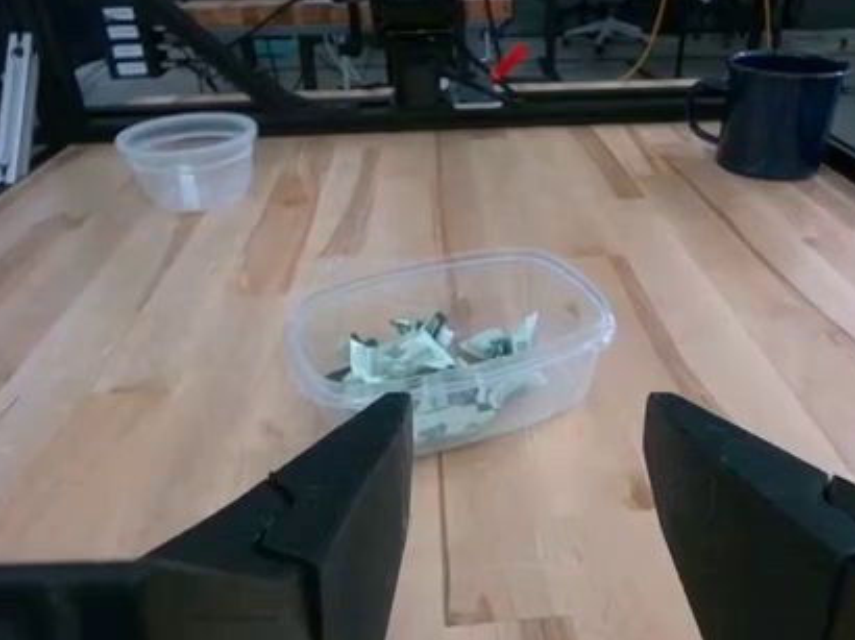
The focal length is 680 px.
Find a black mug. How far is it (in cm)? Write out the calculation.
Position in the image: (783, 86)
Edges: (742, 173), (776, 52)
Span in pixels = √((776 - 742)² + (173 - 52)²) = 126 px
Physical span ≈ 11.0 cm
Distance = focal length · physical span / span in pixels = 680 · 11.0 / 126 = 59.4 cm
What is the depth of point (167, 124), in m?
0.562
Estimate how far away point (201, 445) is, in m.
0.308
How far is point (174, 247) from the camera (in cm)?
47.8
